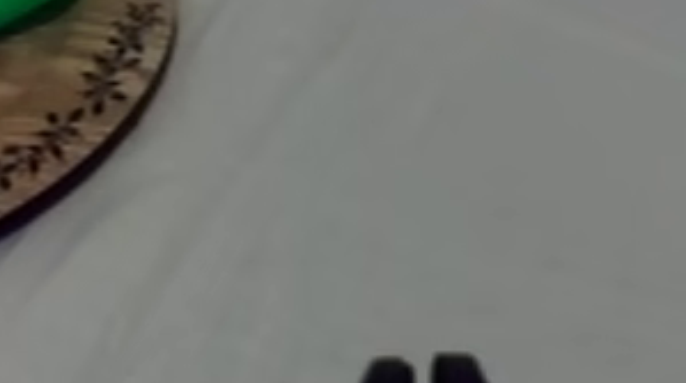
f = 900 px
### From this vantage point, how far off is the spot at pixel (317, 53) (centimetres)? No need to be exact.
42 cm

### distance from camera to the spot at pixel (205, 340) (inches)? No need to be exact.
12 in

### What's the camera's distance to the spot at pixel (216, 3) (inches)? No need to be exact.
17 in

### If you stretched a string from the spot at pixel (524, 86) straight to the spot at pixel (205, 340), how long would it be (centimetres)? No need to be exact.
21 cm

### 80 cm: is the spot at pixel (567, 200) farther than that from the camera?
no

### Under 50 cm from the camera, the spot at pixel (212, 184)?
yes

